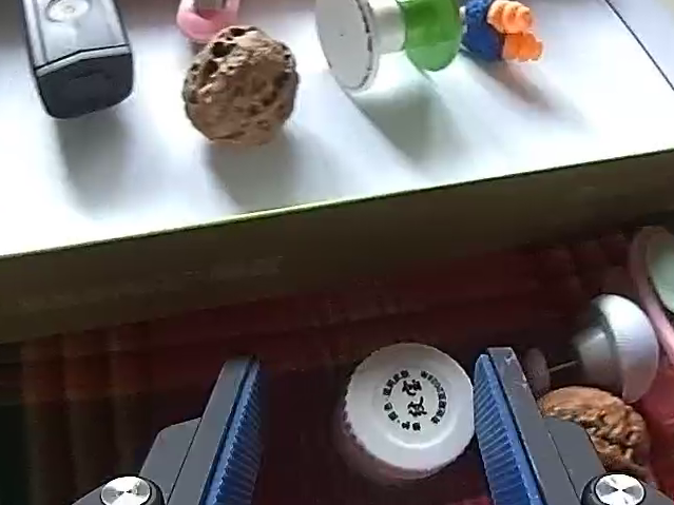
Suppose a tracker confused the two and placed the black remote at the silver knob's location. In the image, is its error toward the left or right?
Right
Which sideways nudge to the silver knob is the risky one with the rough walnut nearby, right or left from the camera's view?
Left
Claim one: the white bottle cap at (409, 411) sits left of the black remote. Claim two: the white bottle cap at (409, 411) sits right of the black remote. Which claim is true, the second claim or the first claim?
The second claim
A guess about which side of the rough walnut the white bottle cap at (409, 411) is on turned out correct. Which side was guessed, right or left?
Right
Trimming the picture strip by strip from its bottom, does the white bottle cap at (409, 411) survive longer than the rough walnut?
No
